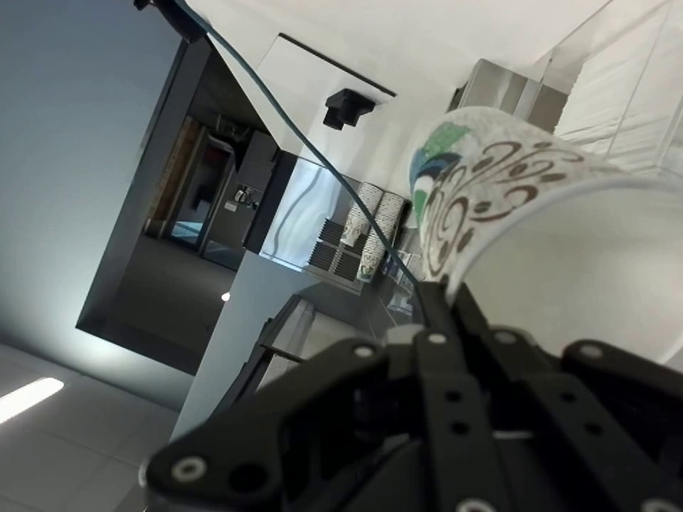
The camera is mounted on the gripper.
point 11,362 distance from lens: 3.76 meters.
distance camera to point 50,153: 3.77 meters.
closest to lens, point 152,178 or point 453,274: Point 453,274.
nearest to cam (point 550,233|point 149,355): Point 550,233.
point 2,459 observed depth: 2.88 meters.
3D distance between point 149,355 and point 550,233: 4.32 meters.
